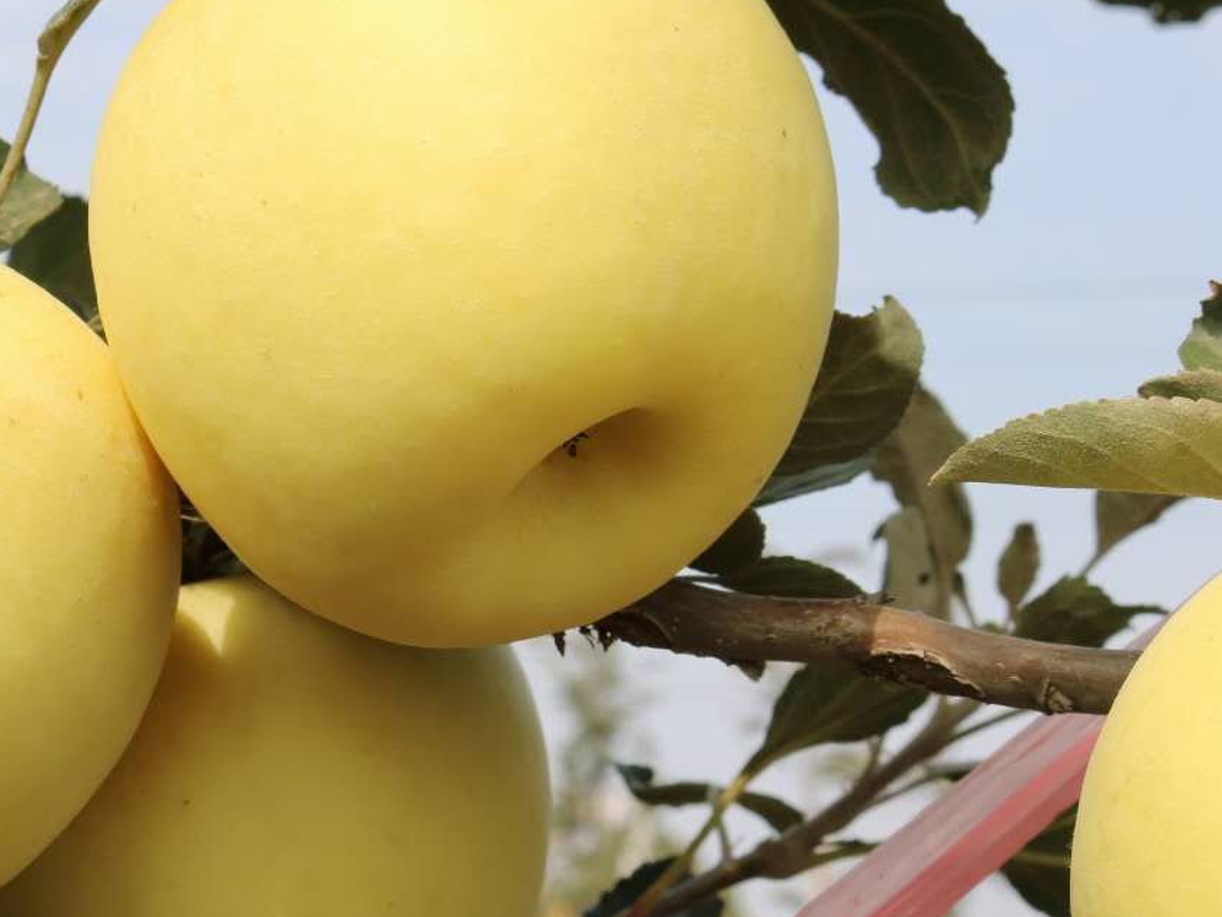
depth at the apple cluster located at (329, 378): 33 centimetres
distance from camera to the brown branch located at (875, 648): 35 centimetres
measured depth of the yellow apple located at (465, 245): 32 centimetres
